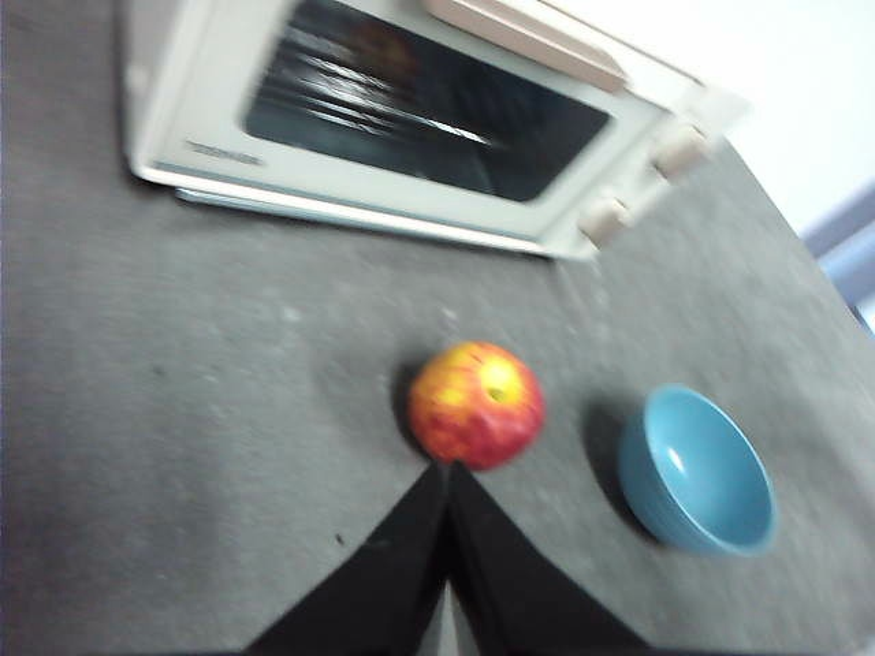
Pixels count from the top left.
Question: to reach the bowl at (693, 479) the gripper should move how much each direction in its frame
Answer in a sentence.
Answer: Head 18.6cm to the right, 20.3cm down and 30.0cm forward.

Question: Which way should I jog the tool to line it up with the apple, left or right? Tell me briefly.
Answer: Easy: right.

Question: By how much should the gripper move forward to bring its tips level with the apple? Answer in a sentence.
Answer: I'd say 19.0cm.

